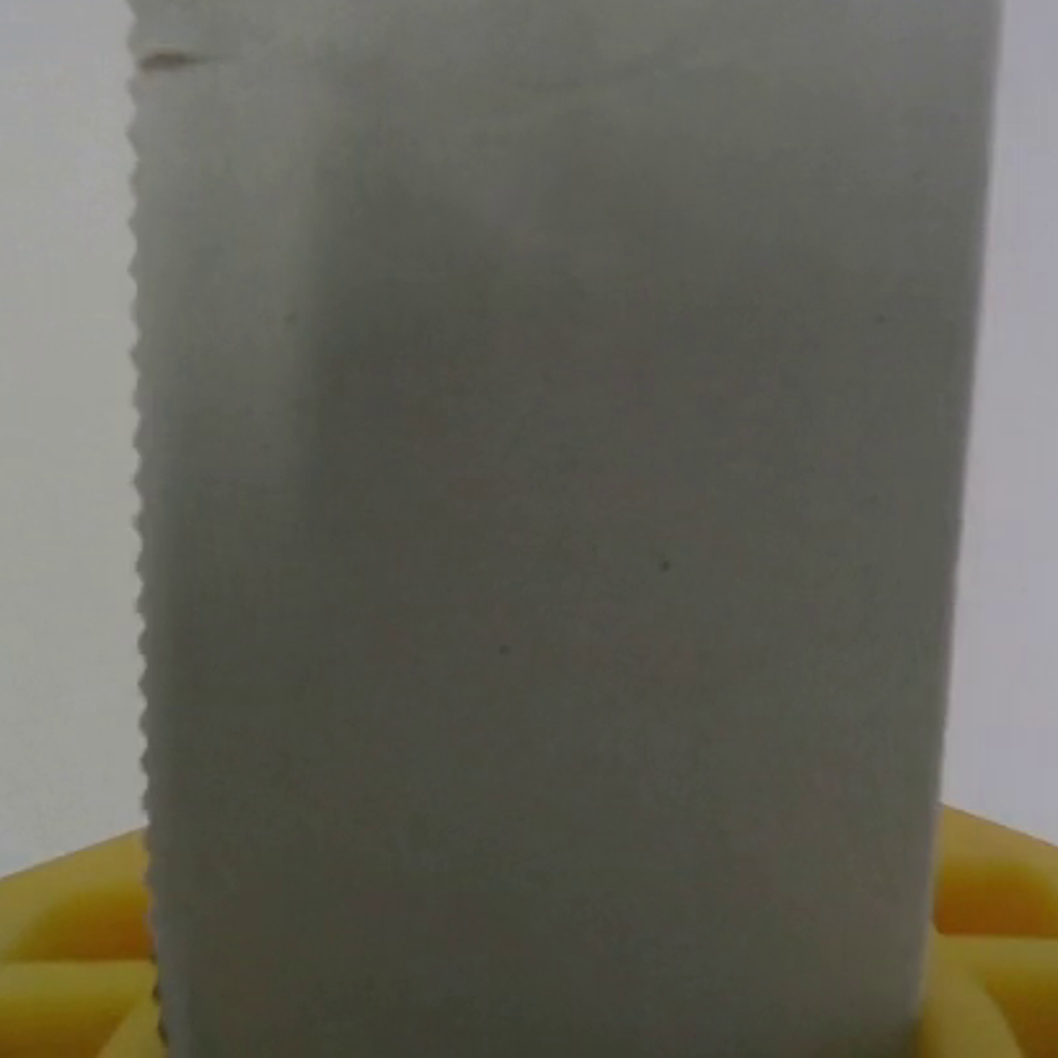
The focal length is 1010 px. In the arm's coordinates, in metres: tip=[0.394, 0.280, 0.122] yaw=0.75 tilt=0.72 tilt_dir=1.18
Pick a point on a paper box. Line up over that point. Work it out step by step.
Paper box: pixel (557, 464)
Going straight down, the gripper lands at: (172, 569)
Error right in the image ≈ -0.021 m, after correcting for the viewing angle (in raw pixels, the point is right of the landing spot)
Error up in the image ≈ 0.041 m
Image right, in the arm's axes = (cos(yaw), sin(yaw)) = (cos(0.75), sin(0.75)) = (0.732, 0.682)
Image up, in the arm's axes = (-sin(yaw), cos(yaw)) = (-0.682, 0.732)
Move = error right × image right + error up × image up = -0.021 × (0.732, 0.682) + 0.041 × (-0.682, 0.732) = (-0.043, 0.016) m
Target = tip + move = (0.394, 0.280) + (-0.043, 0.016) = (0.351, 0.296) m
Distance to move = √((-0.043)² + 0.016²) = 0.046 m
Lined up already (within 0.02 m)? 0.046 ≥ 0.02, so no
